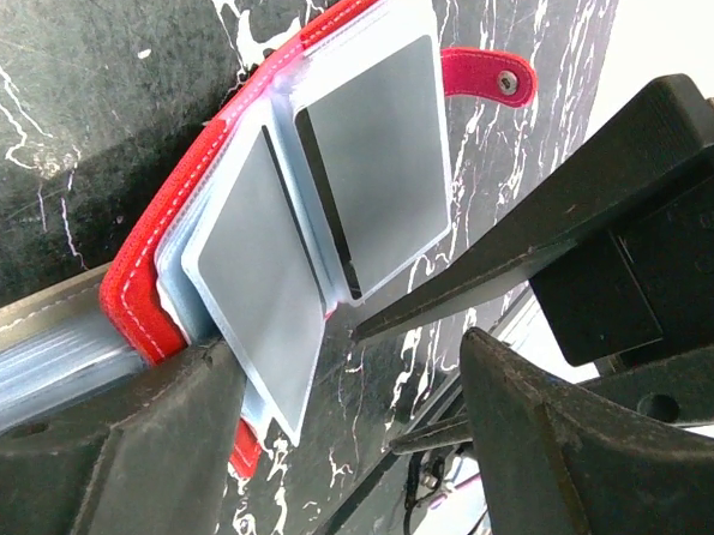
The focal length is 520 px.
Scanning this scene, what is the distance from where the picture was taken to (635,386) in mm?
140

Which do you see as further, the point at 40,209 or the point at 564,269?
the point at 564,269

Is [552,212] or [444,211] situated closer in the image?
[552,212]

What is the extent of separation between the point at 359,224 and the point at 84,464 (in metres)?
0.126

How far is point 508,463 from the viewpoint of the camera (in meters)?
0.102

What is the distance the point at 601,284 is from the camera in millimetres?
164

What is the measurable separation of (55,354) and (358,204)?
100 mm

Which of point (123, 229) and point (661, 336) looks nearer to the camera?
point (123, 229)

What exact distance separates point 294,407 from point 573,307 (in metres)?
0.100

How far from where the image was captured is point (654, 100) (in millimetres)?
127

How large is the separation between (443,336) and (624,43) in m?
0.389

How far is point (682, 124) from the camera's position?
123 mm

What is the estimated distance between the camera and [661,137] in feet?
0.417

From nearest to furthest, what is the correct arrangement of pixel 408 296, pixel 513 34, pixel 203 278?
1. pixel 203 278
2. pixel 408 296
3. pixel 513 34

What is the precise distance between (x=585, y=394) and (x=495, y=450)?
27 mm

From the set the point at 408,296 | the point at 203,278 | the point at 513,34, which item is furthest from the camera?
the point at 513,34

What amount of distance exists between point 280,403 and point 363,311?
101 millimetres

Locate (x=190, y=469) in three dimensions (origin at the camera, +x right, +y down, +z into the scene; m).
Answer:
(-0.033, 0.040, 0.102)

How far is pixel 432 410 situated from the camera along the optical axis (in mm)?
398

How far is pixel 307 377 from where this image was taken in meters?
0.176

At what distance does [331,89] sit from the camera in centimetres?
14.6

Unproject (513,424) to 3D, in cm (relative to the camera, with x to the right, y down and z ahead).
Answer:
(3.0, 3.0, 9.9)

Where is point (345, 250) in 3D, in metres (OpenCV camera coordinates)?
(-0.004, -0.006, 0.178)
